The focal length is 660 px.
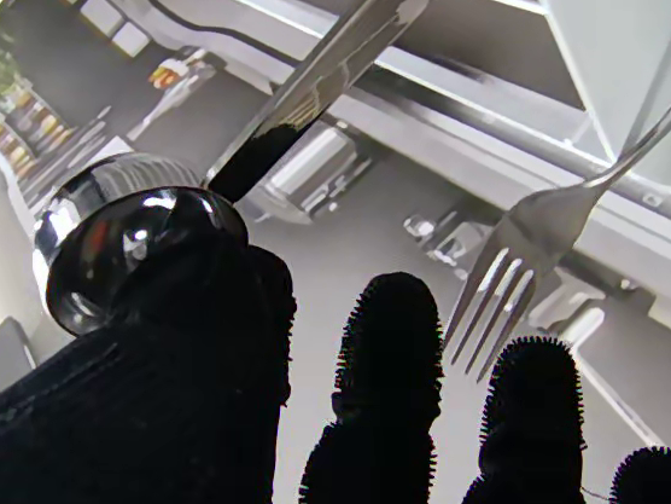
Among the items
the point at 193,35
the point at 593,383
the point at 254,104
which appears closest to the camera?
the point at 593,383

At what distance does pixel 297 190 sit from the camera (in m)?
0.548

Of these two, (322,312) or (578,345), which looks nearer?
(578,345)

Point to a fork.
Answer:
(526, 256)

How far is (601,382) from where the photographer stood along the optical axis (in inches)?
14.51

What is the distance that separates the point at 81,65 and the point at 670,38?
0.890 meters

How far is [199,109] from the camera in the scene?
27.06 inches

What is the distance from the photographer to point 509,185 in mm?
469

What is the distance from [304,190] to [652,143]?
15.88 inches

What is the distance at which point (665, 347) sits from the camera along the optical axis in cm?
36.5

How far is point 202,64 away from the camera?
747 millimetres

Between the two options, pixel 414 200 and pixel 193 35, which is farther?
pixel 193 35

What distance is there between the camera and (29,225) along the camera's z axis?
0.707m

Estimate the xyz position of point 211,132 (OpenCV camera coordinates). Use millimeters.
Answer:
(-123, -117, 652)

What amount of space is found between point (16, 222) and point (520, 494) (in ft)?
2.417

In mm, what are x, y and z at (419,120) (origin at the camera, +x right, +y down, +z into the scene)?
(68, -106, 541)

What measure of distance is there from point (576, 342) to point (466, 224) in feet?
0.381

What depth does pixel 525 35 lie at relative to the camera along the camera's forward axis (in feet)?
1.410
